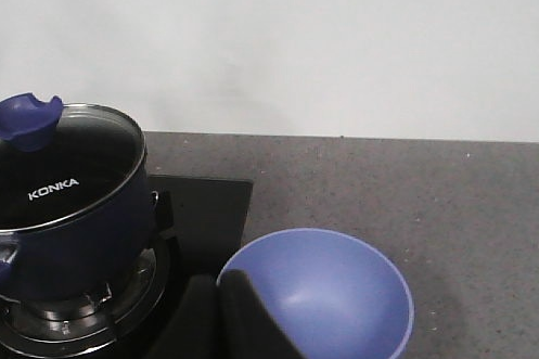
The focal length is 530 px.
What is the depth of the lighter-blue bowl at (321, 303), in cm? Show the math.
True size: about 14.7 cm
Edge pixels: (264, 235), (398, 357)
Size in pixels = sqrt((398 - 264)^2 + (357 - 235)^2) = 181 px
Distance = focal length * true size / size in pixels = 530 * 14.7 / 181 = 43.0 cm
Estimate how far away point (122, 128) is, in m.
0.47
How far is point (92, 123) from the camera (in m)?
0.47
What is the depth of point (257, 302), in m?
0.10
